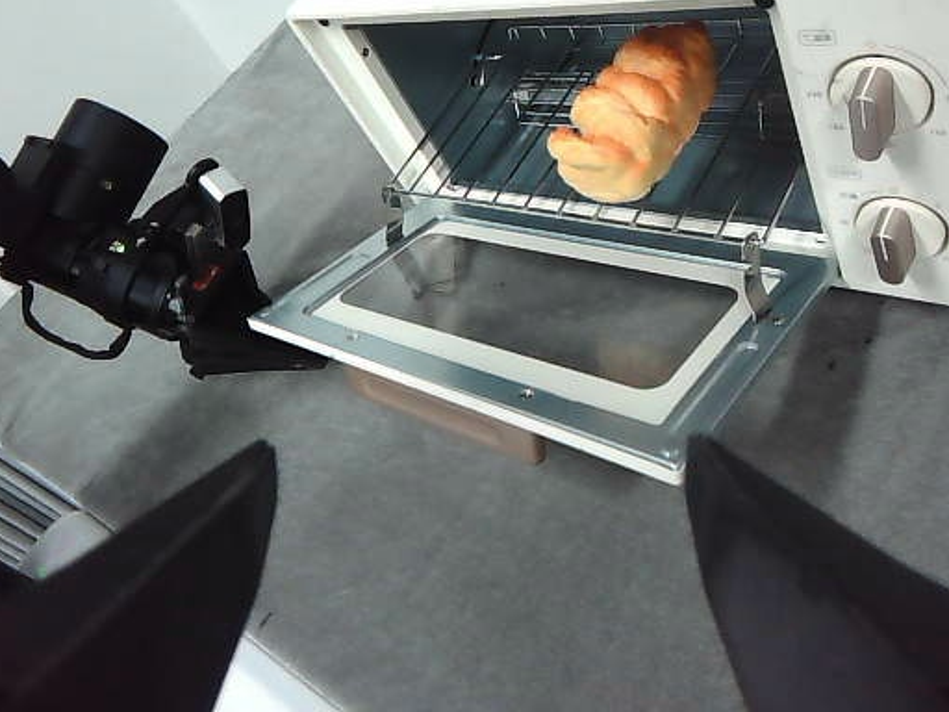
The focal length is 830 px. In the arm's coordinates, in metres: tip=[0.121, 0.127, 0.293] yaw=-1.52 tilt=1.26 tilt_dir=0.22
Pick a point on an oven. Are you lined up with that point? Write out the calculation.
Oven: at (862, 154)
Spot straight below the gripper: below the image
Error right in the image ≈ 0.093 m
Error up in the image ≈ 0.194 m
Image right, in the arm's axes = (cos(yaw), sin(yaw)) = (cos(-1.52), sin(-1.52)) = (0.051, -0.999)
Image up, in the arm's axes = (-sin(yaw), cos(yaw)) = (0.999, 0.051)
Move = error right * image right + error up * image up = 0.093 * (0.051, -0.999) + 0.194 * (0.999, 0.051) = (0.199, -0.083) m
Target = tip + move = (0.121, 0.127) + (0.199, -0.083) = (0.320, 0.044) m
Length of the move = sqrt(0.199^2 + (-0.083)^2) = 0.216 m
Lined up (within 0.02 m)? 0.216 >= 0.02, so no
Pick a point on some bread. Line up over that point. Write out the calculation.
Bread: at (640, 110)
Spot straight below the gripper: below the image
Error right in the image ≈ 0.018 m
Error up in the image ≈ 0.284 m
Image right, in the arm's axes = (cos(yaw), sin(yaw)) = (cos(-1.52), sin(-1.52)) = (0.051, -0.999)
Image up, in the arm's axes = (-sin(yaw), cos(yaw)) = (0.999, 0.051)
Move = error right * image right + error up * image up = 0.018 * (0.051, -0.999) + 0.284 * (0.999, 0.051) = (0.285, -0.003) m
Target = tip + move = (0.121, 0.127) + (0.285, -0.003) = (0.406, 0.124) m
Length of the move = sqrt(0.285^2 + (-0.003)^2) = 0.285 m
Lined up to begin with (within 0.02 m)? 0.285 >= 0.02, so no
